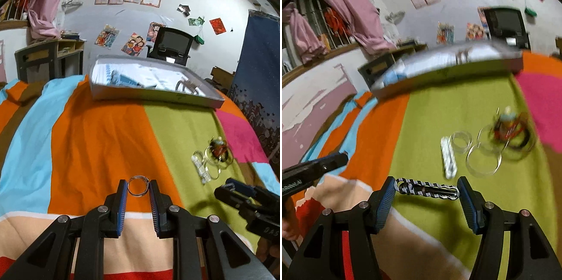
> Quick sanity check: the black-and-white striped clip at [427, 190] more than 0.05 m out from the camera?
Yes
> Now find how far pixel [363, 181] is from the black-and-white striped clip at [427, 190]. Give it in meters.
They're about 0.138 m apart.
> Determine whether the white clip at [448, 160] is located at a distance greater than 0.089 m from the camera.
Yes
> Estimate depth: pixel [374, 189]. Give it in meters.
I'd say 0.169 m.
> What's the depth to pixel [363, 181] (meters)?
Around 0.194 m.
> how far between the white clip at [448, 160] and pixel [358, 142]
Give it in meters.
Around 0.250 m, point to point.
